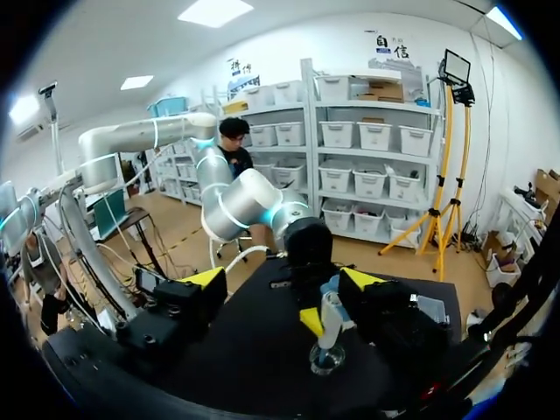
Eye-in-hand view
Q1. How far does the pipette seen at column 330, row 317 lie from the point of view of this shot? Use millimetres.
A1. 166 mm

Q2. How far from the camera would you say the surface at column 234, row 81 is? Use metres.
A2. 2.187 m

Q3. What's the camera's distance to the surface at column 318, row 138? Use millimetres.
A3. 1572 mm

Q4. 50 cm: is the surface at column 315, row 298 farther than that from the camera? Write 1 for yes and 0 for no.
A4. 0

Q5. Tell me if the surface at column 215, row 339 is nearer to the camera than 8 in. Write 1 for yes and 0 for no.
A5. 0

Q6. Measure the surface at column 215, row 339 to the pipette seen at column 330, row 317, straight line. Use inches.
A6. 14.3 in

